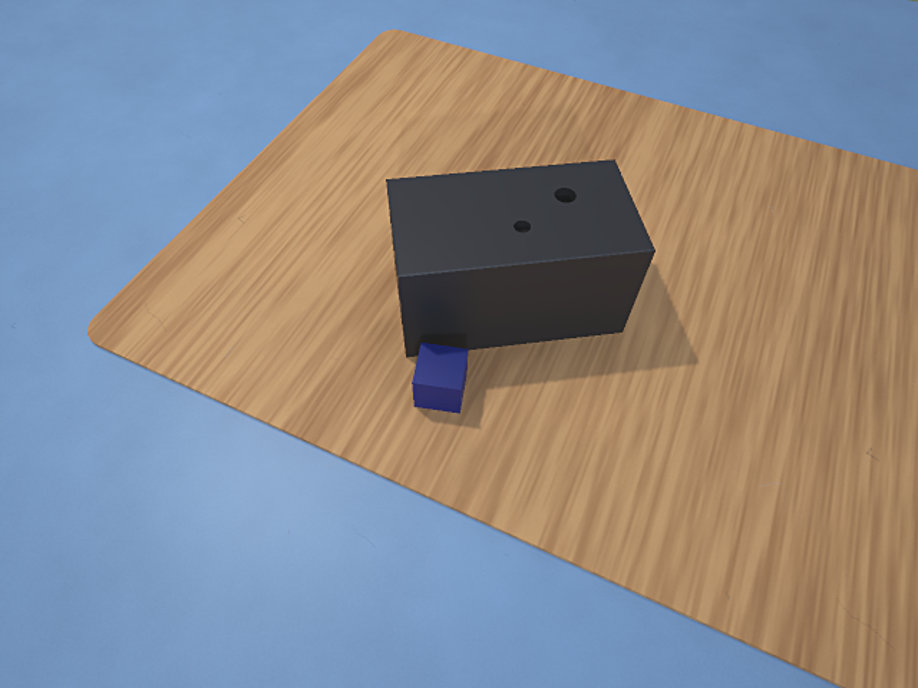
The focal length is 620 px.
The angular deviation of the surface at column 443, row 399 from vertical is 0°.
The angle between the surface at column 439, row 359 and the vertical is 90°.
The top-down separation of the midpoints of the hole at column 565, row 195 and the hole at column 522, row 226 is 2.6 cm.
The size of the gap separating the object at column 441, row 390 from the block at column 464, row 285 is 0.7 cm.
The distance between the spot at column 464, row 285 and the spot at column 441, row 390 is 4.3 cm.
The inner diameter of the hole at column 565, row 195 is 0.9 cm.
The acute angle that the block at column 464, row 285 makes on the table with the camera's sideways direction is 9°.
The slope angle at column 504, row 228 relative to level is 0°.
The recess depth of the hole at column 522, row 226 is 0.4 cm.
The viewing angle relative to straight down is 34°.
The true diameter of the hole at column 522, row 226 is 0.7 cm.
